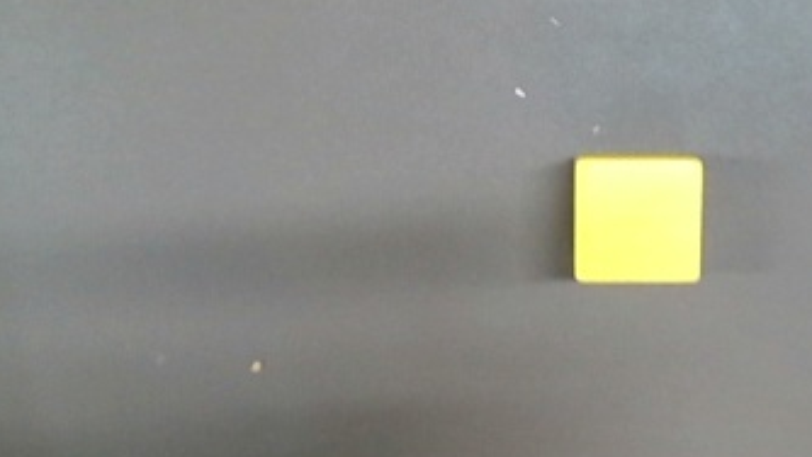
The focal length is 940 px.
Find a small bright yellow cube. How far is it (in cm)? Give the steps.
Pixel: (635, 202)
Endpoints: (574, 219), (701, 219)
Span in the image = 701 − 574 = 127 px
Real span ≈ 4.9 cm
Depth = focal length × real span / span in the image = 940 × 4.9 / 127 = 36.3 cm
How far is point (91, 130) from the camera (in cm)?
41.4
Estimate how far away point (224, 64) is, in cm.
40.7
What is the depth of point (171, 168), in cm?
41.6
